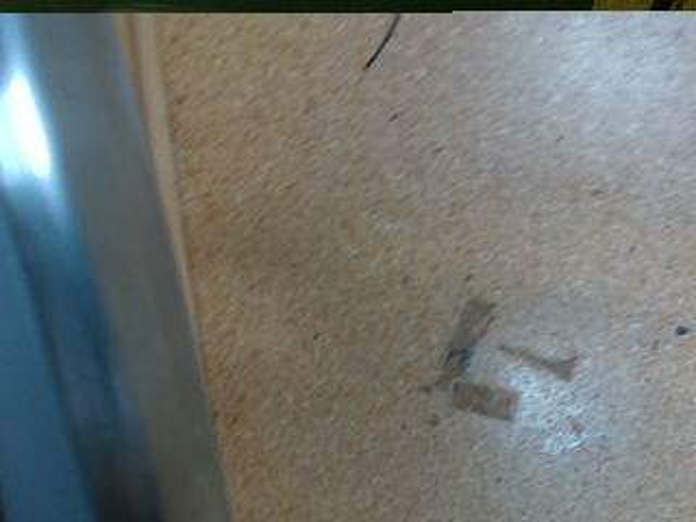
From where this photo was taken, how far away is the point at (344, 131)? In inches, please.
It's roughly 10.3 inches from the lens.
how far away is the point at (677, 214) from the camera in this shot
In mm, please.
About 242 millimetres from the camera.
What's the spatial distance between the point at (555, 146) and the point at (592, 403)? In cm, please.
Around 9.9 centimetres.
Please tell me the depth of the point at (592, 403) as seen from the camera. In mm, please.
Maybe 256 millimetres.
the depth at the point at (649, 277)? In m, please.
About 0.246 metres.
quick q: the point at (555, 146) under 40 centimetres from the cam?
yes
